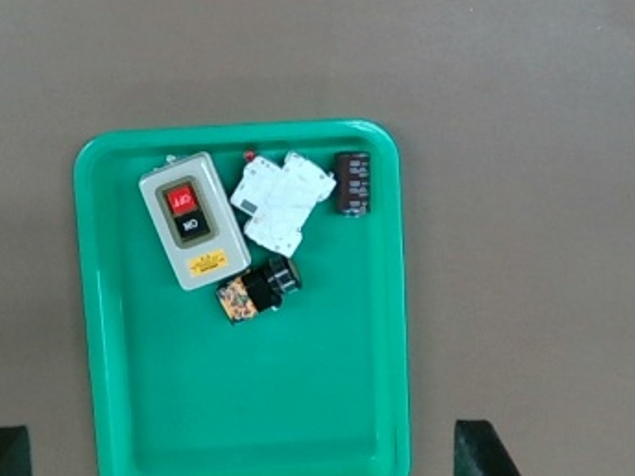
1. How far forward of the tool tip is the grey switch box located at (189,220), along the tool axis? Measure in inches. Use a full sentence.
The along-axis distance from the fingertips to the grey switch box located at (189,220) works out to 15.5 in.
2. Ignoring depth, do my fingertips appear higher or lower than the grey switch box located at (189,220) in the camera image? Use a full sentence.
The fingertips are lower in the camera image.
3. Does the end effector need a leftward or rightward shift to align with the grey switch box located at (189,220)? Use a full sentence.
To center on the grey switch box located at (189,220), the arm must translate left.
